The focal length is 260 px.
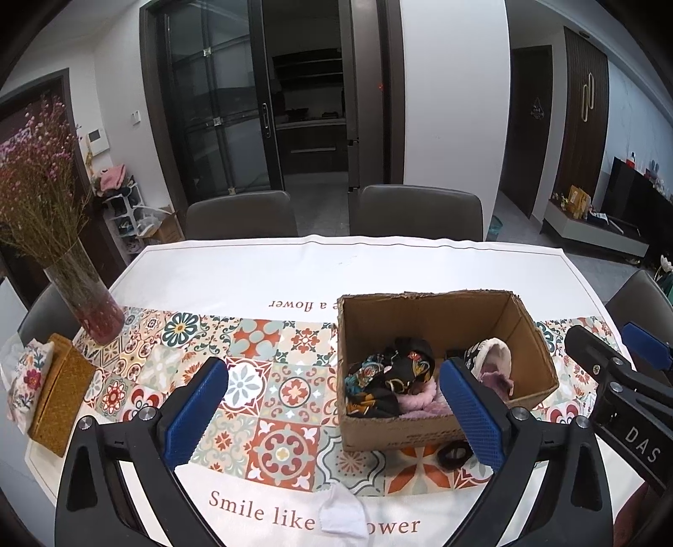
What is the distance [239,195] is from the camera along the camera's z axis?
71.9cm

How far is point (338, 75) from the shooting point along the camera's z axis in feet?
8.37

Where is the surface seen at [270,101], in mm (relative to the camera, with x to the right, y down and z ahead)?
(-361, -1059, 1177)

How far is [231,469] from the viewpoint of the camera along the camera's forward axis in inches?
10.80

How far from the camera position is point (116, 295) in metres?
0.58

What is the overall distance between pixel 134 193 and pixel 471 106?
2.27 meters

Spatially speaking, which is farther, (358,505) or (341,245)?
(341,245)

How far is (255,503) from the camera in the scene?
0.784ft

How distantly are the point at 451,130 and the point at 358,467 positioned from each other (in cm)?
146.0

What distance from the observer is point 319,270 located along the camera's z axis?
59.2 cm

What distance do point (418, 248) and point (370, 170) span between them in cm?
107.5

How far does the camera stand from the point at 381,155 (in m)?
1.40

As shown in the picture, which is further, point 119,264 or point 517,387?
point 119,264

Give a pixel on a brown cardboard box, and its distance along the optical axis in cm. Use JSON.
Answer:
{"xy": [421, 297], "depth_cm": 29.4}

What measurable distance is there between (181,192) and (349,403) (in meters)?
1.92

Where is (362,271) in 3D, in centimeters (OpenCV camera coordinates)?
(6.5, -3.4, 57.9)

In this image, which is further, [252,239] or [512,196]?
[512,196]

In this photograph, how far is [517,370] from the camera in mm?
262

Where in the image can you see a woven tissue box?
(63, 404)

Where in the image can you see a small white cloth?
(343,516)

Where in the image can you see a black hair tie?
(453, 457)
